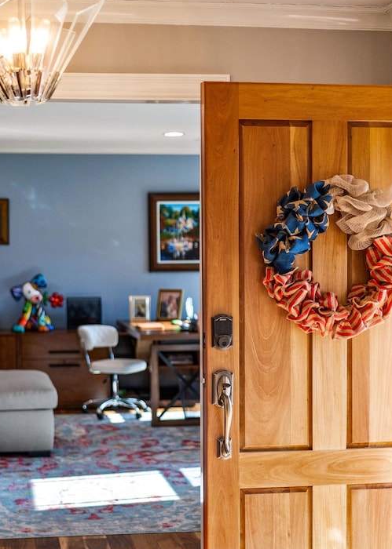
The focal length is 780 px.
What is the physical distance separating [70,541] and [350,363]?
6.25 feet

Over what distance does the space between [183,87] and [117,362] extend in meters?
4.14

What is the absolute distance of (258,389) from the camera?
9.37 ft

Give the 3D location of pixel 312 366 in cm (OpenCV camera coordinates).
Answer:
(43, 34, 289)

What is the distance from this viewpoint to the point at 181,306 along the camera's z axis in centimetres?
805

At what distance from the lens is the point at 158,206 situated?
8136 millimetres

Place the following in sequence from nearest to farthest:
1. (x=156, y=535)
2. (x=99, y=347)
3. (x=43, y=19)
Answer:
1. (x=43, y=19)
2. (x=156, y=535)
3. (x=99, y=347)

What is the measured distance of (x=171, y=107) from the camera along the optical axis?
5.98 m

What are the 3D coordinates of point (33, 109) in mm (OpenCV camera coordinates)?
(-1240, -1260, 5934)

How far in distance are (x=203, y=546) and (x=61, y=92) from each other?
189 cm

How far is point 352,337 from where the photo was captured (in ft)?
9.54

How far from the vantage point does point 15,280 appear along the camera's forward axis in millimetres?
7923

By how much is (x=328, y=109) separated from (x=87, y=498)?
2.92 metres

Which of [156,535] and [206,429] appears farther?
[156,535]

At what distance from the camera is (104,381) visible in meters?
7.47

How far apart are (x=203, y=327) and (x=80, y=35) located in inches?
43.1

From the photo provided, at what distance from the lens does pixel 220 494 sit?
9.16ft

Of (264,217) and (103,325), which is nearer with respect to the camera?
(264,217)

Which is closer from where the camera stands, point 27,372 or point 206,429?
point 206,429

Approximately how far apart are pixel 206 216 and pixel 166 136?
4.78 m

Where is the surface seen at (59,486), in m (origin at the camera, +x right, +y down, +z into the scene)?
(-0.88, 1.37, 4.93)

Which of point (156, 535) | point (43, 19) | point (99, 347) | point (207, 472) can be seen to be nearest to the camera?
point (43, 19)

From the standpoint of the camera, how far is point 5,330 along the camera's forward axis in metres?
7.78
